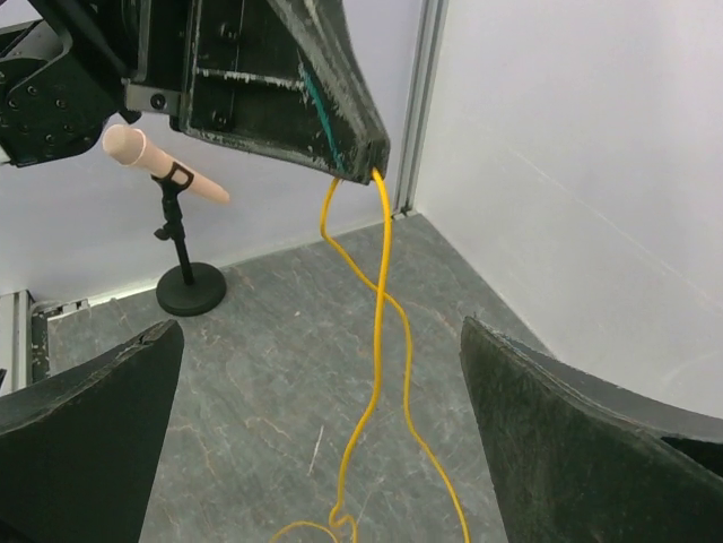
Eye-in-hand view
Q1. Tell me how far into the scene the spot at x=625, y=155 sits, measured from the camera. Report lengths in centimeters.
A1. The spot at x=625, y=155 has a depth from the camera of 58.3 cm.

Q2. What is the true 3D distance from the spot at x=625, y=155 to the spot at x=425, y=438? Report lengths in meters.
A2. Measured in 3D, the distance from the spot at x=625, y=155 to the spot at x=425, y=438 is 0.421 m.

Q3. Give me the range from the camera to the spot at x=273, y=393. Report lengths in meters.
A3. Looking through the camera, the spot at x=273, y=393 is about 0.682 m away.

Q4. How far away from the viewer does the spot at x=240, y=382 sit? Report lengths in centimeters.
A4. The estimated depth of the spot at x=240, y=382 from the camera is 68.9 cm.

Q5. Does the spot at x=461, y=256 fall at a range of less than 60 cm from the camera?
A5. nope

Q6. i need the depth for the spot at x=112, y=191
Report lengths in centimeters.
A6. Looking through the camera, the spot at x=112, y=191 is about 73.9 cm away.

